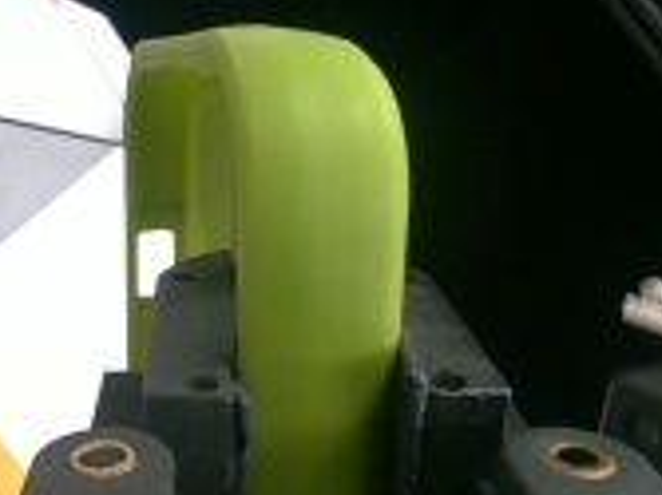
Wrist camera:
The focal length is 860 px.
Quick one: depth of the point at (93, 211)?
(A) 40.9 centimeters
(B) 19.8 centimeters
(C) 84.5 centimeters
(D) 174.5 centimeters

(A) 40.9 centimeters

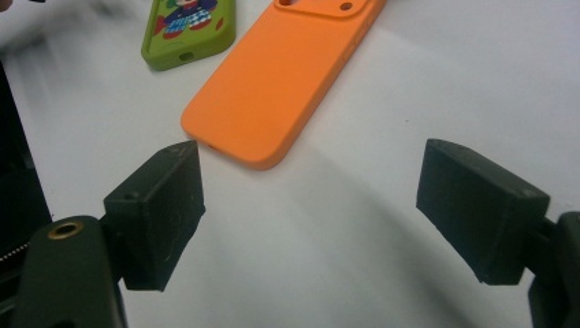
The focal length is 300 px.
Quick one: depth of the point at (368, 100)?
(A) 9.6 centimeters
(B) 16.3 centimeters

(B) 16.3 centimeters

